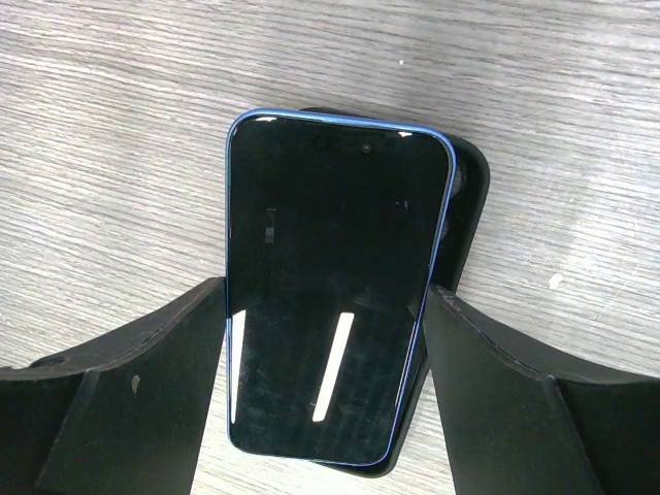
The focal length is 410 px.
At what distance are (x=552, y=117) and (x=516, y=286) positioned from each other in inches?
2.37

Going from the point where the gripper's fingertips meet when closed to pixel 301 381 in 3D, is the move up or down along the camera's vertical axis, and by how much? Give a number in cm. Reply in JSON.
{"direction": "down", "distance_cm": 3.4}

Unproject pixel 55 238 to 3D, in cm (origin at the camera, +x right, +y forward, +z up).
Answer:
(-13.5, 19.5, 0.4)

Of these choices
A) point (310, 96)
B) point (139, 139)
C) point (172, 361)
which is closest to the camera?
point (172, 361)

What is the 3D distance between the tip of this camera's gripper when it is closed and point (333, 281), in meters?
0.011

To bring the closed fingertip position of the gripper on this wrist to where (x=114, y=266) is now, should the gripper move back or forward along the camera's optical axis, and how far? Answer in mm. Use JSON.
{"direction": "forward", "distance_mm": 42}

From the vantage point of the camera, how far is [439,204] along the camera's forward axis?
12.6 cm

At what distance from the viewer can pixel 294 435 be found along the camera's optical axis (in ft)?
0.544

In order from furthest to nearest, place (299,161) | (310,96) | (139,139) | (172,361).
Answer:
(139,139) > (310,96) > (299,161) > (172,361)

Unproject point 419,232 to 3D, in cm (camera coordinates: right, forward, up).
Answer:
(2.8, 13.1, 0.5)

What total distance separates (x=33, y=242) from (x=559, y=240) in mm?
236

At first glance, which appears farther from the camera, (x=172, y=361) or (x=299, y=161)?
(x=299, y=161)

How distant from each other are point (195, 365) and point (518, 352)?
0.273ft

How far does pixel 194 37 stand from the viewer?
0.497 feet

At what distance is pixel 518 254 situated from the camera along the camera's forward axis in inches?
5.77

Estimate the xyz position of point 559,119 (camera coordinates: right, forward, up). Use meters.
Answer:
(0.075, 0.131, 0.042)

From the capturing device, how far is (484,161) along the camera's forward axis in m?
0.135

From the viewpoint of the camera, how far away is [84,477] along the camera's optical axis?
2.67 inches

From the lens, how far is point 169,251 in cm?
18.1

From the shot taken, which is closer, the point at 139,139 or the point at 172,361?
the point at 172,361

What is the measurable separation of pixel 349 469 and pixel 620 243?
14.9 centimetres

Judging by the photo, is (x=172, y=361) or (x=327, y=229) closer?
(x=172, y=361)

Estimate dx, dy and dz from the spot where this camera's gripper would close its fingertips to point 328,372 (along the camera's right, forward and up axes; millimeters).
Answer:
(2, 5, -30)

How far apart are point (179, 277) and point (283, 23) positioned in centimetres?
11.5

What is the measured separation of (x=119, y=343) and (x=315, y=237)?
68 mm

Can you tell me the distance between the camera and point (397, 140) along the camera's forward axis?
122mm

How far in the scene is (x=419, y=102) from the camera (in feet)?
0.458
